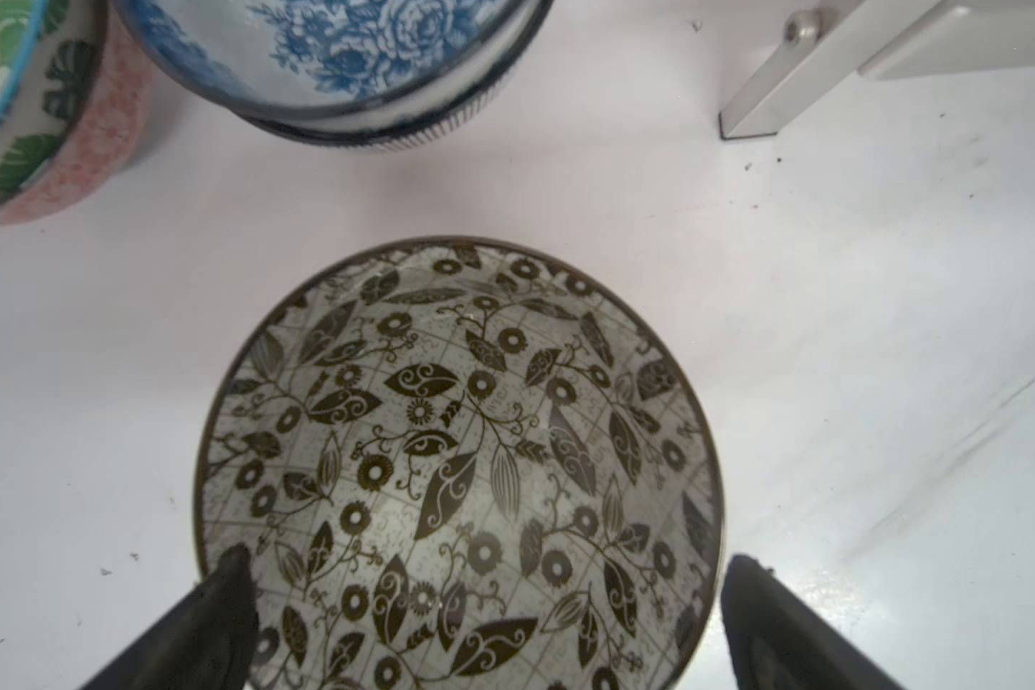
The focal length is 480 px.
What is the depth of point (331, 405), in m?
0.13
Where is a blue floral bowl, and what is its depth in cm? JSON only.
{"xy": [307, 5], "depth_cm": 15.1}
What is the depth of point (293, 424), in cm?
11.9
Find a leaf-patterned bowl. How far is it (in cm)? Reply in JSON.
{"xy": [460, 474], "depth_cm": 14.5}
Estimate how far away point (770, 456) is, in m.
0.17
